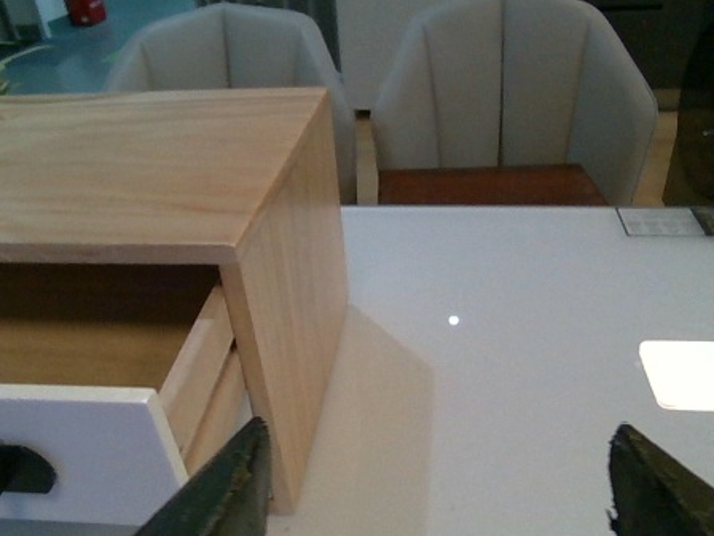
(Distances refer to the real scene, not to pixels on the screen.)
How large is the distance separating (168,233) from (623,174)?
3.068ft

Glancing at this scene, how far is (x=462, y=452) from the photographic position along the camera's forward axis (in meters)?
0.48

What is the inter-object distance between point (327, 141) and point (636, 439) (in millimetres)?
461

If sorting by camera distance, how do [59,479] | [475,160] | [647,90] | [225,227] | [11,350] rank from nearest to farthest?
[59,479] < [225,227] < [11,350] < [647,90] < [475,160]

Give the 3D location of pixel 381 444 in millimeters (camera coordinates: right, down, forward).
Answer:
(19, 138, 489)

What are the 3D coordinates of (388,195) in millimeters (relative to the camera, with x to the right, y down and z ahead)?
(54, -123, 1093)

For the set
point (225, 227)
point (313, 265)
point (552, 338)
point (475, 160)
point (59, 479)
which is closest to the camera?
point (59, 479)

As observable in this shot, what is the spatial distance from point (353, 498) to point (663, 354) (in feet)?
1.04

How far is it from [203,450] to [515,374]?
334 millimetres

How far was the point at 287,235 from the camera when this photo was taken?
1.334 ft

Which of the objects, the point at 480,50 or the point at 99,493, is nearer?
the point at 99,493

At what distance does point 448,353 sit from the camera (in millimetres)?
579

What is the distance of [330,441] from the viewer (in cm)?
49.4

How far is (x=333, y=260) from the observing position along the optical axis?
1.845 feet

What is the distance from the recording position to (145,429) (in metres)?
0.25

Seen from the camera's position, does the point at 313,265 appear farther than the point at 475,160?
No

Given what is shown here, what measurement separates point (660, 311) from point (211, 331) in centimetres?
48.4

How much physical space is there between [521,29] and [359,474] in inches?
37.35

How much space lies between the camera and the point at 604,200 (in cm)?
104.7

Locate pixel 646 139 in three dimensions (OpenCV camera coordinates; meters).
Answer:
(0.486, -0.216, 1.055)

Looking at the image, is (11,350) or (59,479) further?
(11,350)

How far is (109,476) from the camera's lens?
10.40 inches

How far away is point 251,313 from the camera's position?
334mm
